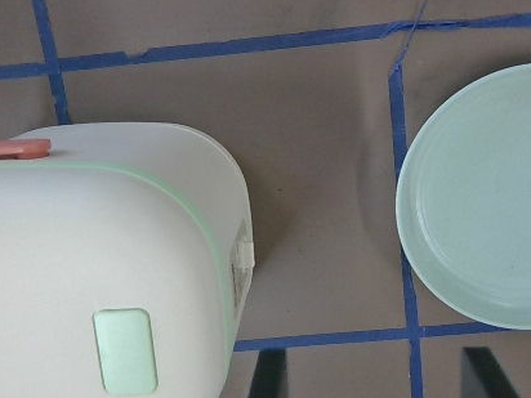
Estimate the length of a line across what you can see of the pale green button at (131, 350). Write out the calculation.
Real span ≈ 2.5 cm
Edges: (99, 355), (153, 347)
Span in the image = sqrt((153 - 99)^2 + (355 - 347)^2) = 55 px
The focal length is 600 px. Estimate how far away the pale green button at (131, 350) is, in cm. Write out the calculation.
Depth = focal length * real span / span in the image = 600 * 2.5 / 55 = 27.3 cm
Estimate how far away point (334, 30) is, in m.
0.417
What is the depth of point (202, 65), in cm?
42.5
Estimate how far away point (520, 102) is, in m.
0.415
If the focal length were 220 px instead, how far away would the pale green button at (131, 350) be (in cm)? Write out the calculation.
Depth = focal length * real span / span in the image = 220 * 2.5 / 55 = 10.0 cm
